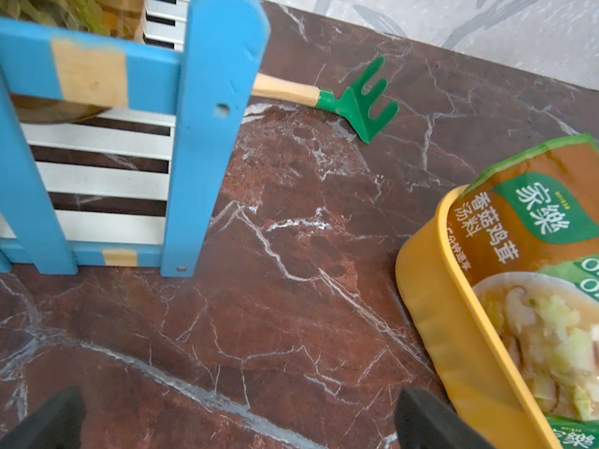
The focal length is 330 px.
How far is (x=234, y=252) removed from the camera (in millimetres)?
231

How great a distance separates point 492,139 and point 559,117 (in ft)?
0.517

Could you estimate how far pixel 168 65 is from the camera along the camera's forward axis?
90mm

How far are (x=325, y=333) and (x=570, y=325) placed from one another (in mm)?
124

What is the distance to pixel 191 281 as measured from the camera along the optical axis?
0.209m

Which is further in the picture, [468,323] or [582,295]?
[468,323]

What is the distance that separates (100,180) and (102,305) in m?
0.075

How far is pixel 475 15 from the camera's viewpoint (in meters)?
0.502

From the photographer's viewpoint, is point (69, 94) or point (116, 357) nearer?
point (69, 94)

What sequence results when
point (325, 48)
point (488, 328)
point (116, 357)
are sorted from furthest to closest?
point (325, 48)
point (488, 328)
point (116, 357)

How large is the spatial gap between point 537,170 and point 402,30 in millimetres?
363

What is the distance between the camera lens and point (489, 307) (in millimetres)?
217

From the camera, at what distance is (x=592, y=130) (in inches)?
20.95

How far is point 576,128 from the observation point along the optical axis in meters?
0.517

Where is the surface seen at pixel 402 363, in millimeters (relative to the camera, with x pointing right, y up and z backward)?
(68, -90, -247)

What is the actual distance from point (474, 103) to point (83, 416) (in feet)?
1.624

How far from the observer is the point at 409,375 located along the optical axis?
0.806 ft

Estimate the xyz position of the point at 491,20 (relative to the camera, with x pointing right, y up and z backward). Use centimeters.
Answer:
(25.9, 26.6, -51.4)

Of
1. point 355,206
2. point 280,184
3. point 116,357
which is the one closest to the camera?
point 116,357

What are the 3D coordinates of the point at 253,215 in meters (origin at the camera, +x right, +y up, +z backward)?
(-0.037, 0.007, -0.252)

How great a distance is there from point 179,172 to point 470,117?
0.406 meters

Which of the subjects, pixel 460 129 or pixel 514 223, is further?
pixel 460 129

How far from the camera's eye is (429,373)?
0.253 metres
